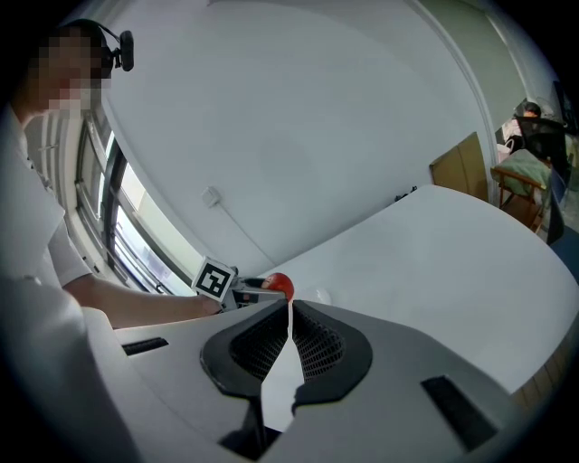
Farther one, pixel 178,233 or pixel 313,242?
pixel 178,233

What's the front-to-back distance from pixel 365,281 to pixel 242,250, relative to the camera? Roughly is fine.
roughly 46 cm

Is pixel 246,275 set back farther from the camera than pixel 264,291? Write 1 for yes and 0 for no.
1

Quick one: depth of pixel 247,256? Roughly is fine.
roughly 79 cm

